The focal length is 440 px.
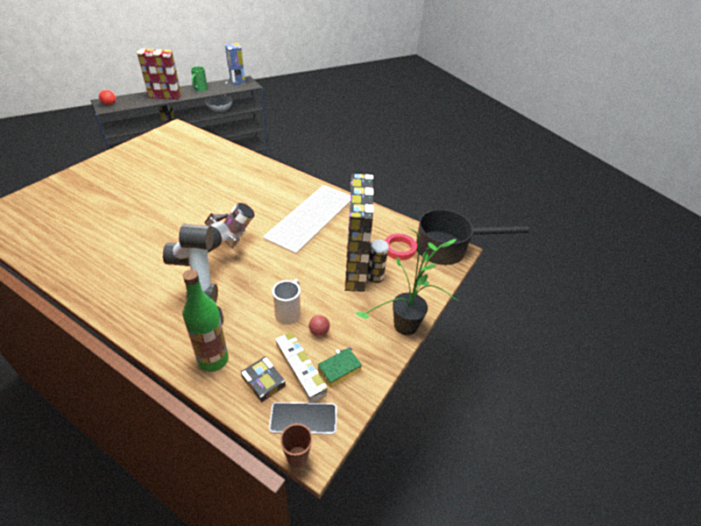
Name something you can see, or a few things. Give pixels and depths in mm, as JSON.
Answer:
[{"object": "bottle", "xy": [203, 325], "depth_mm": 964}, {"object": "can", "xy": [239, 218], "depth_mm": 1329}]

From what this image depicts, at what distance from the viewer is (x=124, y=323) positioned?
1.174m

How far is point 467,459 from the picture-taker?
5.677ft

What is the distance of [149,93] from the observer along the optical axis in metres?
2.344

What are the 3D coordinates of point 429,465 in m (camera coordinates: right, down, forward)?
(0.305, 0.777, 1.707)

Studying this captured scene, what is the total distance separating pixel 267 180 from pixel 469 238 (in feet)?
2.606

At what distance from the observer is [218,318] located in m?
0.998

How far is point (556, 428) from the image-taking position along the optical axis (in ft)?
6.059

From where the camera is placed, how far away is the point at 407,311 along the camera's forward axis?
114.9 centimetres

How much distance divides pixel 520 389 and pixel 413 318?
3.630ft

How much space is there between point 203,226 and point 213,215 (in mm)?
277

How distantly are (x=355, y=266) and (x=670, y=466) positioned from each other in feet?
5.170

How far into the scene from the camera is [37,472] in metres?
1.607

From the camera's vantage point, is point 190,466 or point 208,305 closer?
point 190,466

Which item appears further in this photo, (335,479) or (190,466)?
(335,479)

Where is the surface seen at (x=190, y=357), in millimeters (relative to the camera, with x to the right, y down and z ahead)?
(-401, 236, 1112)

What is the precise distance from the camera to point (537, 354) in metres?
2.112

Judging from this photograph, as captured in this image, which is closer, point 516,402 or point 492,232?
point 492,232
